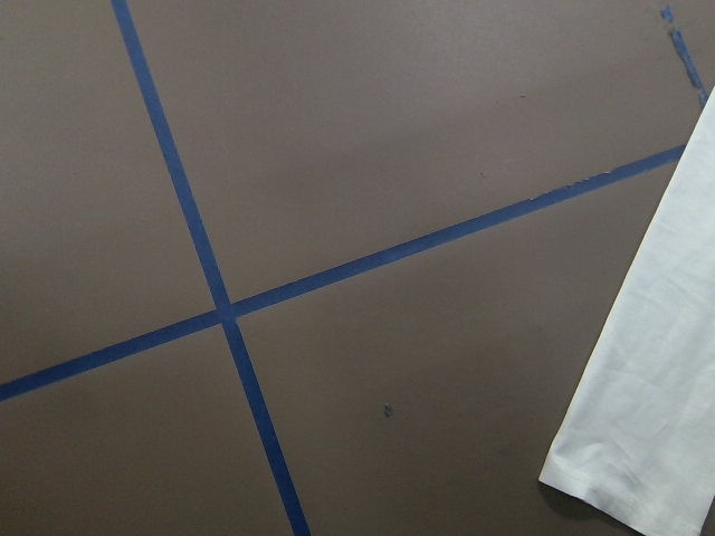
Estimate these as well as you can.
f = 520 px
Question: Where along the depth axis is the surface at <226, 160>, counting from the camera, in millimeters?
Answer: 362 mm.

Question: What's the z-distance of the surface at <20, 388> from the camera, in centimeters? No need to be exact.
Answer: 33 cm.

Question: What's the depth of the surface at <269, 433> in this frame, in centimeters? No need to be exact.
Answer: 34 cm.

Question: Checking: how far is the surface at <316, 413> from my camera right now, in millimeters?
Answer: 346 mm.

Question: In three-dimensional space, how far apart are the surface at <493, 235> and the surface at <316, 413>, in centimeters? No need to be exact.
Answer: 18 cm.

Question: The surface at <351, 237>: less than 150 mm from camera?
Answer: No.

